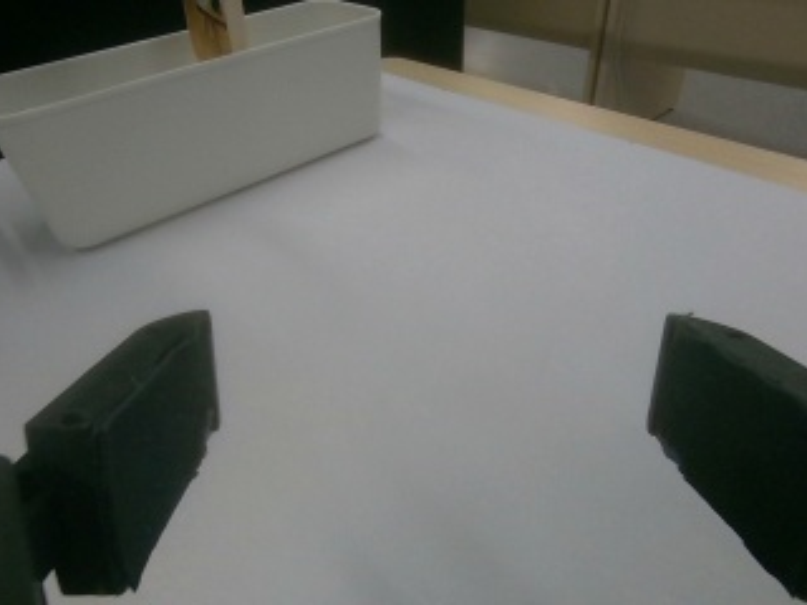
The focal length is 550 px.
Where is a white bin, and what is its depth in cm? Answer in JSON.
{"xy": [137, 132], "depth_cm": 33.8}
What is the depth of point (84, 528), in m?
0.06
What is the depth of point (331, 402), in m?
0.25
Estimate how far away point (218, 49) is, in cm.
38.7
